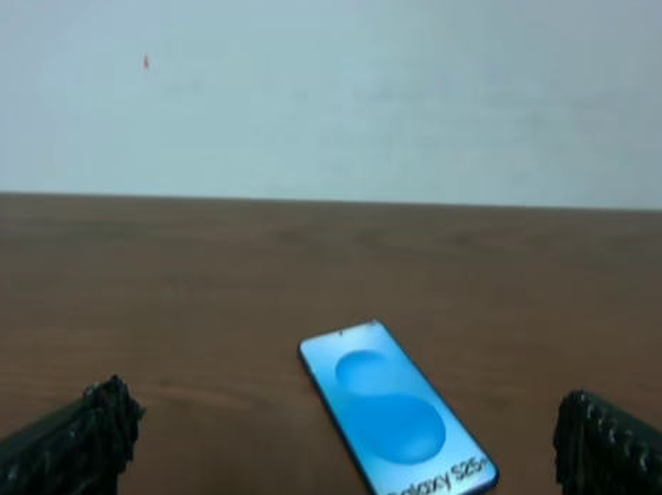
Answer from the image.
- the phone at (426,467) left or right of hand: right
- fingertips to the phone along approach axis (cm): 11.5
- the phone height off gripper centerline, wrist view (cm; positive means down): 15.7
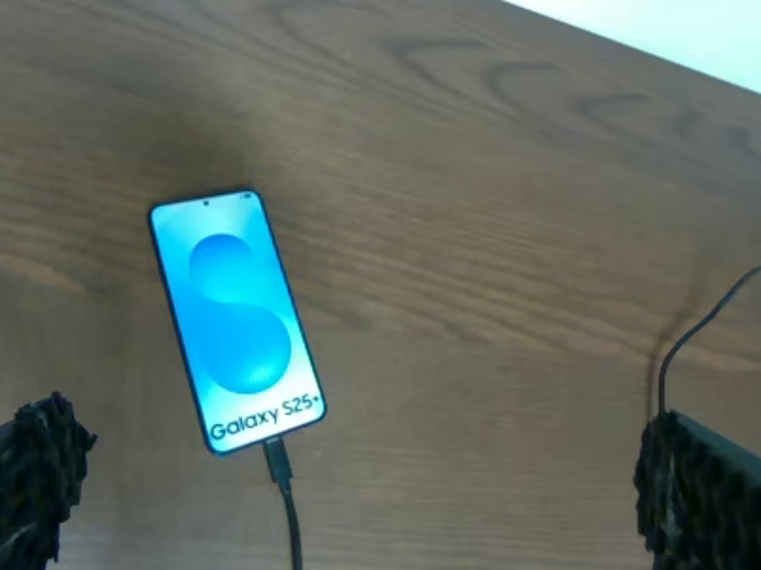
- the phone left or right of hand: left
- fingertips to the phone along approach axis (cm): 22.5
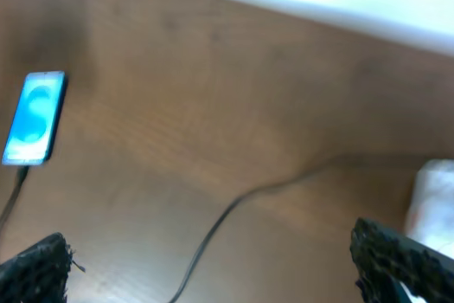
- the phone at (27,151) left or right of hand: left
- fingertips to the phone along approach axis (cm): 31.7
